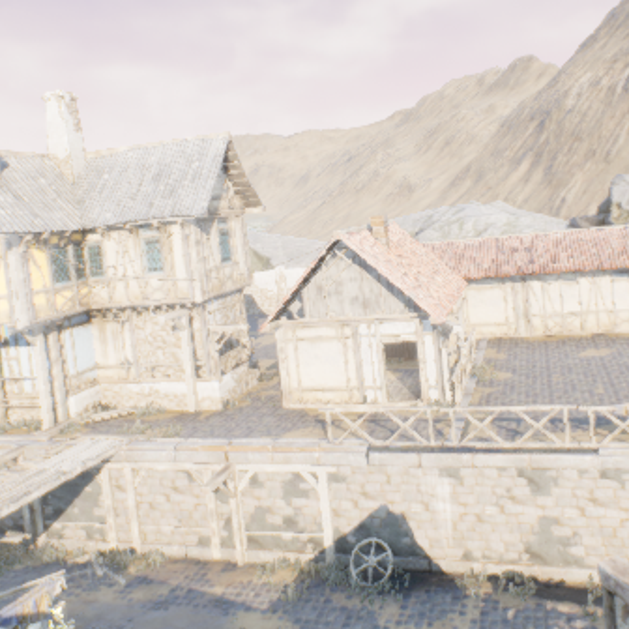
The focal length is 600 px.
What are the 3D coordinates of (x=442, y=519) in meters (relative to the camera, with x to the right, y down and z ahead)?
(3.53, 5.38, 16.78)

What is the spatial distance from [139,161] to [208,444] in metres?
11.2

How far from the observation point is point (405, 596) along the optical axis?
644 inches

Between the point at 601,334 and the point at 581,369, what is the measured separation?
218 inches

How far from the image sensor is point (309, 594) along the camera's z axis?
1709 centimetres

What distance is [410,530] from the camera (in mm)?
17166

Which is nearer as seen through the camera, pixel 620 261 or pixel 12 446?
pixel 12 446

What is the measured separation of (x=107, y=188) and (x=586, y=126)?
61227 mm

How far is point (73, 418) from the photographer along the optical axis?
2310cm

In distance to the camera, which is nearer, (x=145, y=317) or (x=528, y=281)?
(x=145, y=317)

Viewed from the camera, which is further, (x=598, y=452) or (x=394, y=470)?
(x=394, y=470)

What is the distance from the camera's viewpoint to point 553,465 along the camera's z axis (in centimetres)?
1533

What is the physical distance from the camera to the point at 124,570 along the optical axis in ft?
64.6

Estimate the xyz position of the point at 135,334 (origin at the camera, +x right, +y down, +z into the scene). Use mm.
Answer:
(-6590, 549, 23560)

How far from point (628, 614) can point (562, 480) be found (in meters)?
10.2

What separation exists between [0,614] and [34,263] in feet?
37.4

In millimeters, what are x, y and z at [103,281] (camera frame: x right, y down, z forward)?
(-7631, -1379, 22909)

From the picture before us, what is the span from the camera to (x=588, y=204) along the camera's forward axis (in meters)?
55.1

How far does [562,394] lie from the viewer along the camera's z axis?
1942 cm

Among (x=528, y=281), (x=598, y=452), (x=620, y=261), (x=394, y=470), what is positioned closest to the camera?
(x=598, y=452)

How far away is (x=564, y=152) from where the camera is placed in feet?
217

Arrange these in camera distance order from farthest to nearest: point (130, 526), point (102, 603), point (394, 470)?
point (130, 526) > point (102, 603) > point (394, 470)

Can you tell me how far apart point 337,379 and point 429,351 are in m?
3.37
